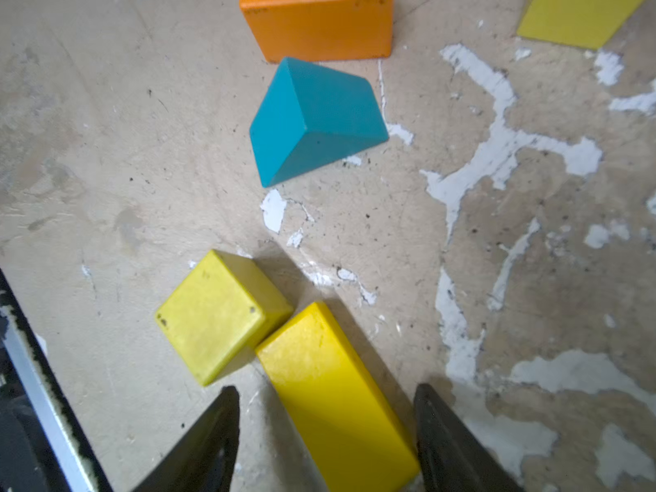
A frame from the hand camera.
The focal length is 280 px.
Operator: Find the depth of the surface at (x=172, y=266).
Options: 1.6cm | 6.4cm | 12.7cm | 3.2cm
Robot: 12.7cm
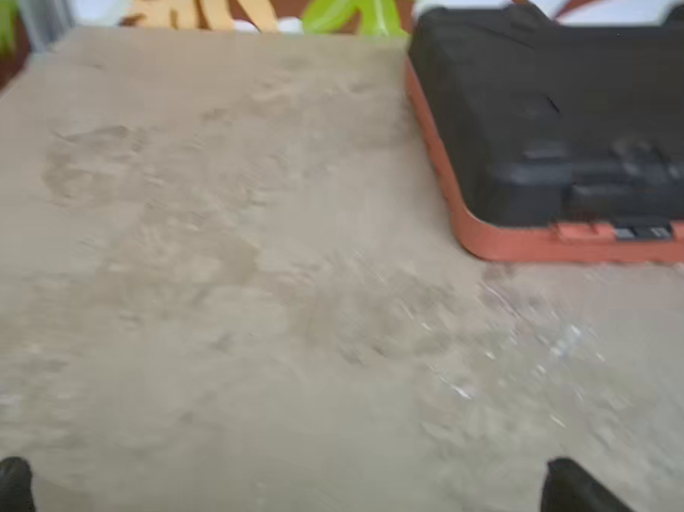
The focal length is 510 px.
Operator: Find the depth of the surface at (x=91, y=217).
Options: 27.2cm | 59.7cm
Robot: 27.2cm
